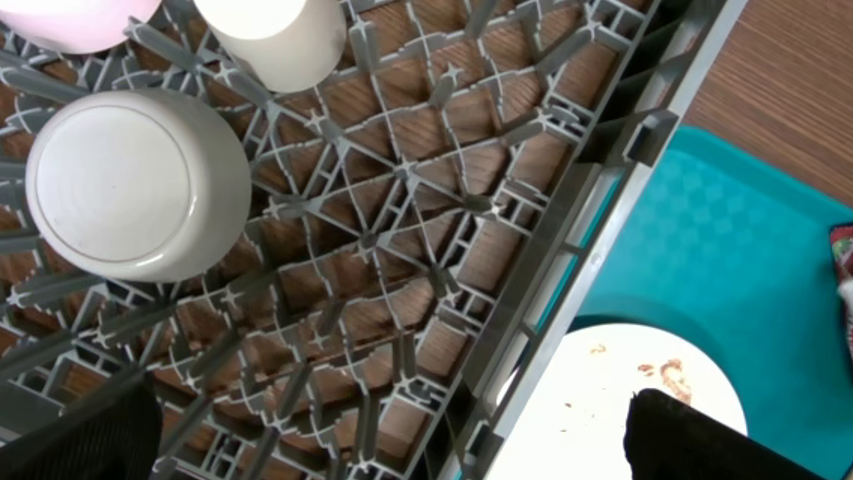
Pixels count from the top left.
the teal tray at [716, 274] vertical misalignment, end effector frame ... Down 108 mm.
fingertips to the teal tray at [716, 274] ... 347 mm.
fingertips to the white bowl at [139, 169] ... 214 mm.
